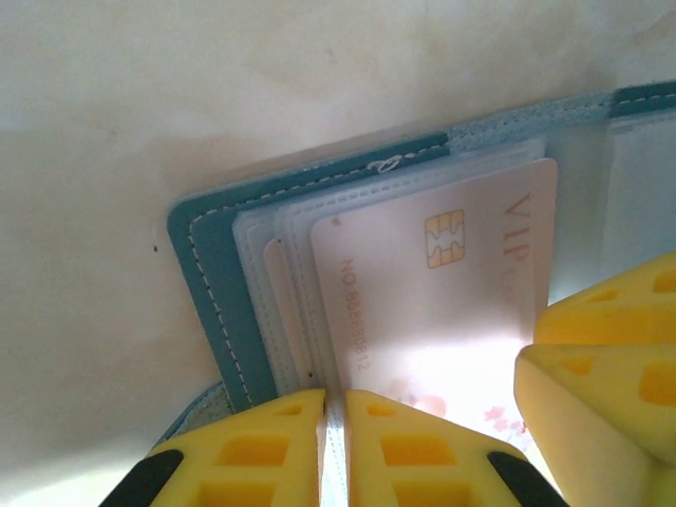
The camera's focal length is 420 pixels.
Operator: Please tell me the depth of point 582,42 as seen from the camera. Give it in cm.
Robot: I'd say 9.3 centimeters.
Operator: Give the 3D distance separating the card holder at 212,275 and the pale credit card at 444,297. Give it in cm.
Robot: 4.8 centimeters
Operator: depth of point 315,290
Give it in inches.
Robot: 3.2 inches or so.
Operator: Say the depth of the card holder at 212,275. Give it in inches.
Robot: About 3.0 inches.
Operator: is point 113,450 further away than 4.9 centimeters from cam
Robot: yep
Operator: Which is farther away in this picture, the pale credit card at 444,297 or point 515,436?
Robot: That would be point 515,436.
